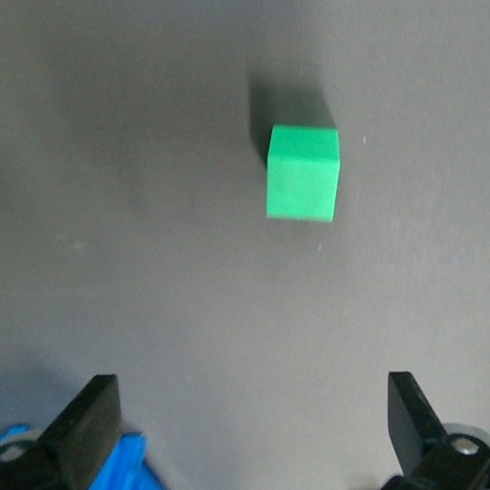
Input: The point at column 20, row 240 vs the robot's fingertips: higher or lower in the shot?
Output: The point at column 20, row 240 is higher in the shot.
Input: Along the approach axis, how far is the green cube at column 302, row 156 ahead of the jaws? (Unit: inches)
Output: About 2.8 in along the axis.
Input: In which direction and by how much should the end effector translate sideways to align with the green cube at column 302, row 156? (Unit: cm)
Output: Probably 1.9 cm to the right.
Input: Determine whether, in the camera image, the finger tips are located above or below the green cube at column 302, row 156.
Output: In the camera image, the finger tips are below the green cube at column 302, row 156.
